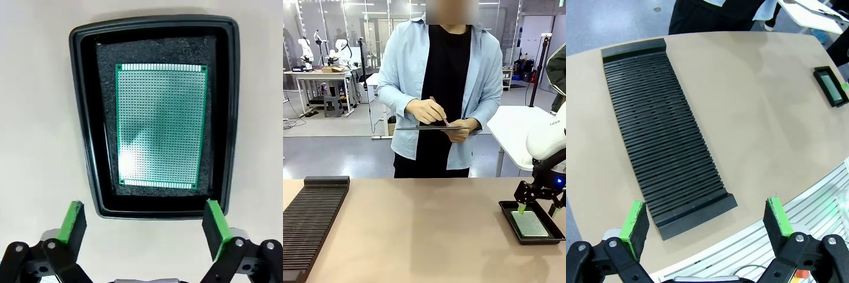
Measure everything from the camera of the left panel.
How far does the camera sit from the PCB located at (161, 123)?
19cm
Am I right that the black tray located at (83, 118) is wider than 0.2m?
no
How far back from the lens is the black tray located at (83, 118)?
18cm
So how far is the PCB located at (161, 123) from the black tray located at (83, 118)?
7cm
